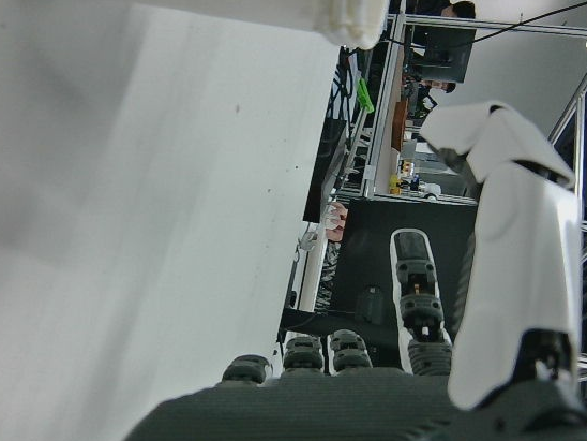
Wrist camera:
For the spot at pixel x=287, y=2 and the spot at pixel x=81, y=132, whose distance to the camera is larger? spot at pixel x=81, y=132
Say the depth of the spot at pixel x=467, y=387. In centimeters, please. 8.5
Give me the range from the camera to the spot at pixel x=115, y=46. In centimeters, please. 23.3
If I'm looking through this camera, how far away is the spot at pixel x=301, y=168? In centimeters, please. 59.7
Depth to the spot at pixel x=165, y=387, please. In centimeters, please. 33.0
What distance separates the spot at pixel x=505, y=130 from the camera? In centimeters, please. 10.0
